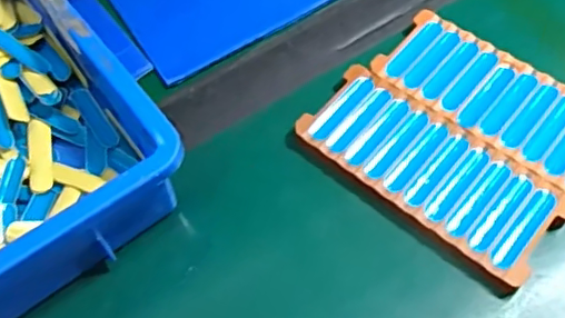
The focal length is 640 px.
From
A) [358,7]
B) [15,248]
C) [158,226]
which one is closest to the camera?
[15,248]

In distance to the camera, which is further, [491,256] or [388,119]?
[388,119]

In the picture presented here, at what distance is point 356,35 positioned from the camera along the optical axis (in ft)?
1.667

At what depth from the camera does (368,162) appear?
1.434 feet

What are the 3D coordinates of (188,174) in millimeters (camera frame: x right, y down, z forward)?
(-67, 10, 458)

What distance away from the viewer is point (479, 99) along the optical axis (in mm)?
453

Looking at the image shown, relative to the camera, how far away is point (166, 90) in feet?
1.649

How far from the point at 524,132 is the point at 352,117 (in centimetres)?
11.5

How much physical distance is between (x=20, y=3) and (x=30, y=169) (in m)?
0.152

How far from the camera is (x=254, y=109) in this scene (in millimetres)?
482

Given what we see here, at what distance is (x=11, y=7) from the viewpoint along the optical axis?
0.503 m

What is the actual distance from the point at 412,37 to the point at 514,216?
156 mm

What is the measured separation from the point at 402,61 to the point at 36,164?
0.274 m

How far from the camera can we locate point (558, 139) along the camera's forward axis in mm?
432

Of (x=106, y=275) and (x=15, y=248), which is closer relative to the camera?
(x=15, y=248)

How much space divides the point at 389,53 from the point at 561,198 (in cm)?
15.5

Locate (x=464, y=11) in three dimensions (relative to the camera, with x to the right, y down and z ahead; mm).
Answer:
(145, -117, 509)

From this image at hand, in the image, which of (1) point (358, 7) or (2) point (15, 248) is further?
(1) point (358, 7)

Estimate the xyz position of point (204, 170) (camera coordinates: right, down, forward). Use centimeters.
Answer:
(-5.6, 0.8, 45.8)

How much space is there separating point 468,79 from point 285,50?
0.143 metres

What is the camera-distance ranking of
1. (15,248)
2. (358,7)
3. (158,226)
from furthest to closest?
(358,7) > (158,226) > (15,248)

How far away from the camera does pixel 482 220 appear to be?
41.0cm

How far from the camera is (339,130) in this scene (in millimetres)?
452
